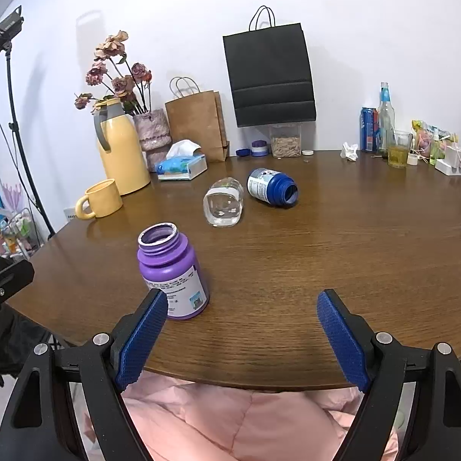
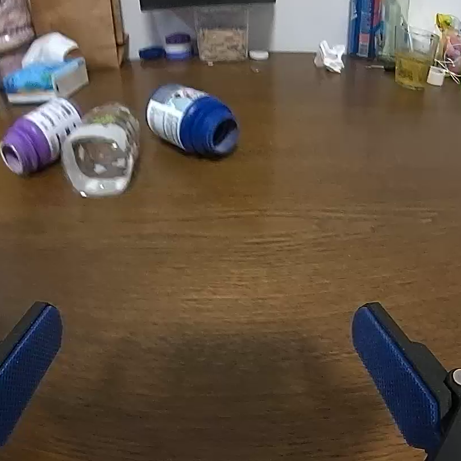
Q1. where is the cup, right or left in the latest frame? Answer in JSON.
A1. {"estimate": "right"}

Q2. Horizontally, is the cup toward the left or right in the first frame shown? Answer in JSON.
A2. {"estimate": "left"}

